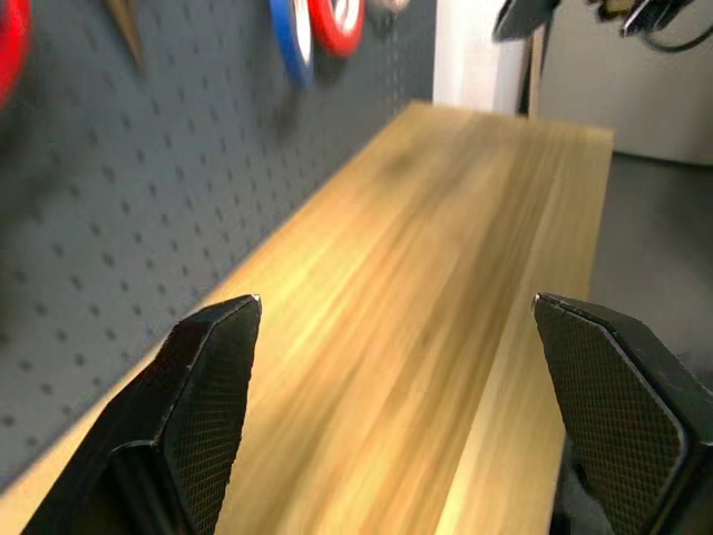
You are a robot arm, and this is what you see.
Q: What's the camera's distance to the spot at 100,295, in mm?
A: 293 mm.
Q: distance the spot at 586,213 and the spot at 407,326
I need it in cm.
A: 26 cm.
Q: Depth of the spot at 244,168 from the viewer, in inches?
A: 15 in.
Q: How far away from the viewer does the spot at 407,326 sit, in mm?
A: 351 mm.
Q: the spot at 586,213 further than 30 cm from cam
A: Yes.
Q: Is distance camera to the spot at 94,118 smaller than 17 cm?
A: No.
